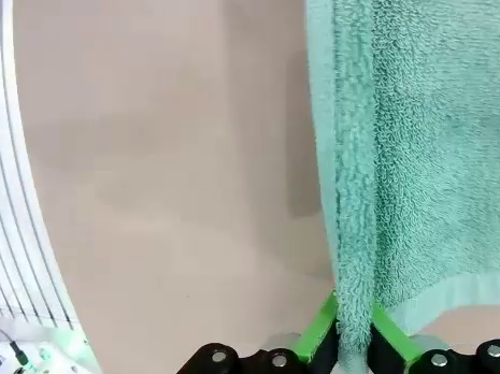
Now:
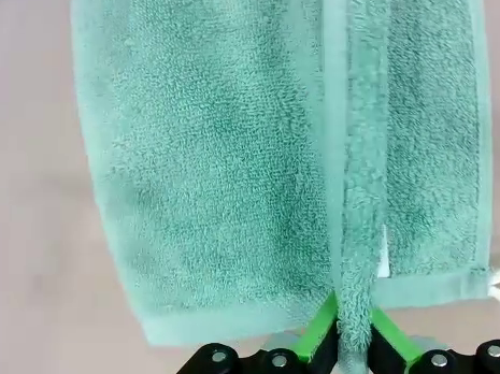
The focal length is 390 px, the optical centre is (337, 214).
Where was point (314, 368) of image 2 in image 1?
on the gripper
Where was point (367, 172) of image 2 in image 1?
moved
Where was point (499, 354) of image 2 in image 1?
on the gripper
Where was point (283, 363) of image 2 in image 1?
on the gripper
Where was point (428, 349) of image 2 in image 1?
on the gripper
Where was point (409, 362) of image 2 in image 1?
on the gripper
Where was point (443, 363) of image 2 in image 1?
on the gripper
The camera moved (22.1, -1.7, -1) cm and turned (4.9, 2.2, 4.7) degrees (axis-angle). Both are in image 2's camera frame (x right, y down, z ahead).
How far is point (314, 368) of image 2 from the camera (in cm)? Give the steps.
Same point in image 1: it moves with the camera, so can't triangulate
Depth by eye ~ 11.1 cm
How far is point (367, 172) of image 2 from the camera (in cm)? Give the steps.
Same point in image 1: it moved, so can't triangulate
Depth by eye ~ 12.7 cm
